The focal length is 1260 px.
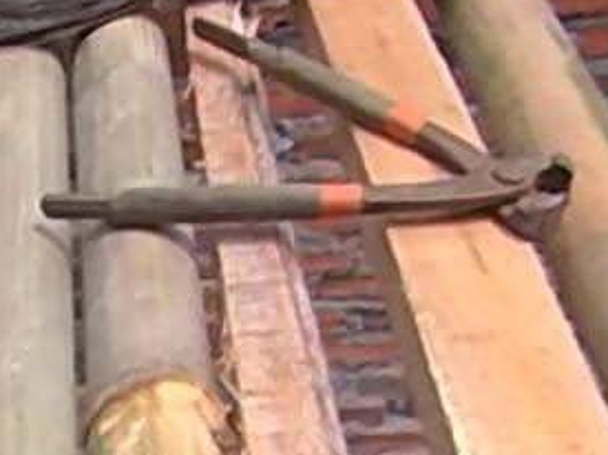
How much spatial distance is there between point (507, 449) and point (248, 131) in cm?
21.8

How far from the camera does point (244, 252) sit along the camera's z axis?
0.52 metres

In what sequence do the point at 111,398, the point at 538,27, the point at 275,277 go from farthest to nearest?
1. the point at 538,27
2. the point at 275,277
3. the point at 111,398

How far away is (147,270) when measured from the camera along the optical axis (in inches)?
20.02

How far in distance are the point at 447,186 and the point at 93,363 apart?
0.17 metres

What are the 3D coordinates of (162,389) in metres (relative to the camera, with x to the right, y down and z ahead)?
(-0.052, 0.059, 0.457)

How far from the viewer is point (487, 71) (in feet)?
2.16

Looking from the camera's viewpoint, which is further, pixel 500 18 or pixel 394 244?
pixel 500 18

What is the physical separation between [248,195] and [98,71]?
0.511 ft

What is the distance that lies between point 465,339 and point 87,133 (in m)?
0.23

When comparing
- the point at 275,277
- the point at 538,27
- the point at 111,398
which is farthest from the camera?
the point at 538,27

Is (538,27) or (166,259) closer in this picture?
(166,259)

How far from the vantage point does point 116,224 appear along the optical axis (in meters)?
0.54

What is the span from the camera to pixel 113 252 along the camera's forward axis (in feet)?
1.69

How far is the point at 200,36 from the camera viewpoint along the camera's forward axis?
2.125 ft

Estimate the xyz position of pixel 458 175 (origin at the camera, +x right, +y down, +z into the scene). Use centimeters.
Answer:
(6.5, -2.2, 53.8)

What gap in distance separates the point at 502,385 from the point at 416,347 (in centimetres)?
3.7

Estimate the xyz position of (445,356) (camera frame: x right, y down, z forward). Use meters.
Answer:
(0.052, 0.048, 0.470)

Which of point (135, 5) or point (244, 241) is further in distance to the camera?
point (135, 5)

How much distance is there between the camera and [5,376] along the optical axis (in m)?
0.46

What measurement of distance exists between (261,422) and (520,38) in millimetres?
294

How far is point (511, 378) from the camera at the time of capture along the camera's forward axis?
46.0 cm

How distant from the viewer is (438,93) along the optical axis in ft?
2.00
